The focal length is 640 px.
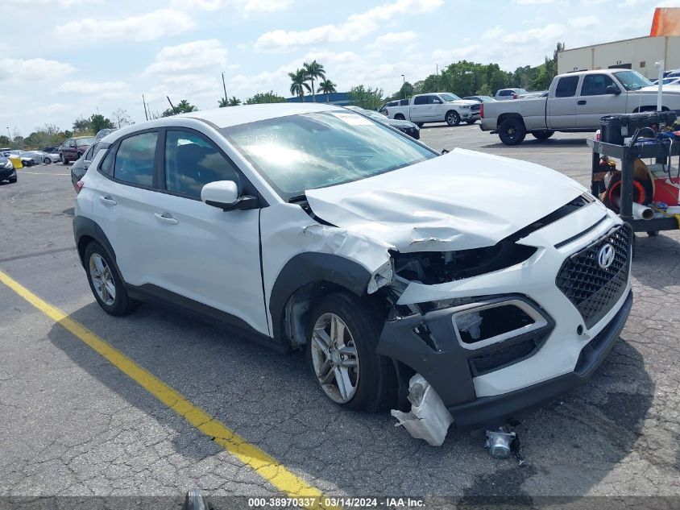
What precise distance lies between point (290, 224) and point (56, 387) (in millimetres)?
2290

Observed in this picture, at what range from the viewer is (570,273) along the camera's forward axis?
3257mm

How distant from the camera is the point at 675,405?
3.48m

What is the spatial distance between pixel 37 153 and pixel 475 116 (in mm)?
35529

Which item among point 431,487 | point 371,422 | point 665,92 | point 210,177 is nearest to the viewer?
point 431,487

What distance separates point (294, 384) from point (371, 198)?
1.38 m

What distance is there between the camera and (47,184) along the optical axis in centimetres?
2335

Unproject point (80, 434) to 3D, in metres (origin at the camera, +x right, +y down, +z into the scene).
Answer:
(-1.59, 1.10, 3.93)

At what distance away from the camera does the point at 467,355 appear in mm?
3035

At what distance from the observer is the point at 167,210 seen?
4.79 m

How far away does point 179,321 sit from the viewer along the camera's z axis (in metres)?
5.80

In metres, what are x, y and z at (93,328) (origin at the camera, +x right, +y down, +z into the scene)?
(-2.28, 0.68, 5.93)

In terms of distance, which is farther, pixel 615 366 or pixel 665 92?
pixel 665 92

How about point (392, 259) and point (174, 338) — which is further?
point (174, 338)

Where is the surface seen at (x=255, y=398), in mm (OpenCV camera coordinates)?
(-549, 926, 4145)

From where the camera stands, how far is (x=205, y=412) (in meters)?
4.04

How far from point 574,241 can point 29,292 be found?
254 inches

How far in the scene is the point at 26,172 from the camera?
36.5 metres

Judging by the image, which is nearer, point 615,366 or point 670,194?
point 615,366

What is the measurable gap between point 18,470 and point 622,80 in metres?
16.3

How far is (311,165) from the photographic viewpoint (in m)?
4.32

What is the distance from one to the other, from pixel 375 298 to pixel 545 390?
988mm

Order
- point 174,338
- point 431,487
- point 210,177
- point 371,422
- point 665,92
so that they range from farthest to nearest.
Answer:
1. point 665,92
2. point 174,338
3. point 210,177
4. point 371,422
5. point 431,487
